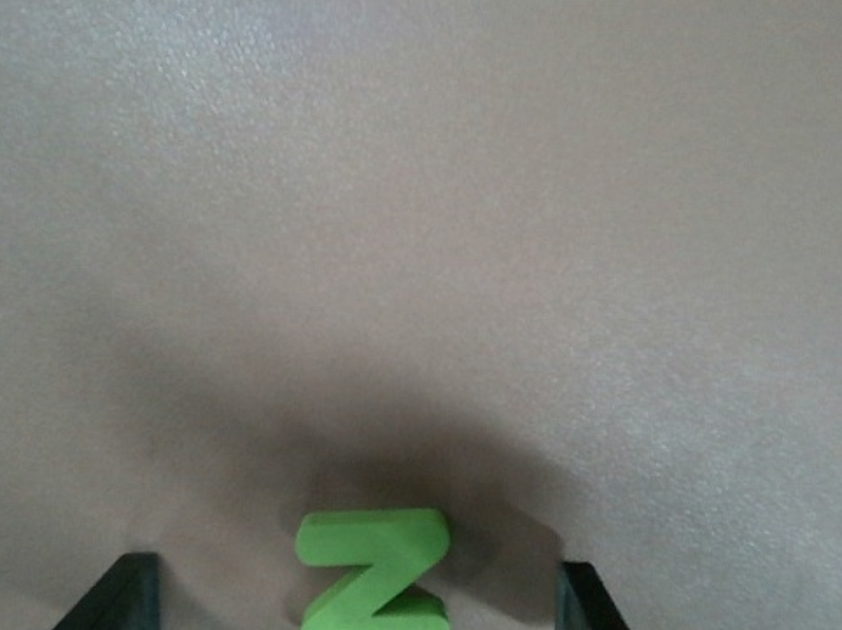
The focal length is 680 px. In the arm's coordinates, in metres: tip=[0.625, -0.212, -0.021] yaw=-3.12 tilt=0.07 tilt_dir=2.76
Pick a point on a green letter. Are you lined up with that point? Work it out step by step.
Green letter: at (366, 616)
Spot straight below the gripper: (358, 592)
Gap right in the picture ~ 0.002 m
Gap up in the picture ~ 0.006 m, ignoring height (the point only appears below the landing spot because of the viewpoint)
Picture right, in the arm's axes = (cos(yaw), sin(yaw)) = (cos(-3.12), sin(-3.12)) = (-1.000, -0.022)
Picture up, in the arm's axes = (-sin(yaw), cos(yaw)) = (0.022, -1.000)
Move = gap right * picture right + gap up * picture up = 0.002 * (-1.000, -0.022) + 0.006 * (0.022, -1.000) = (-0.002, -0.006) m
Goal = tip + move = (0.625, -0.212) + (-0.002, -0.006) = (0.623, -0.218) m
Distance to move = sqrt((-0.002)**2 + (-0.006)**2) = 0.006 m
Lined up (within 0.02 m)? 0.006 < 0.02, so yes
